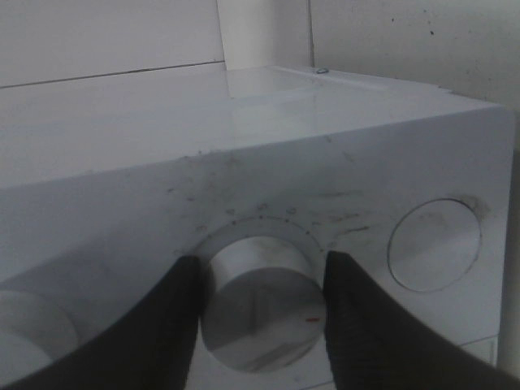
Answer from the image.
**The flat round button less wide than 80 mm?
[A] No
[B] Yes**
[B] Yes

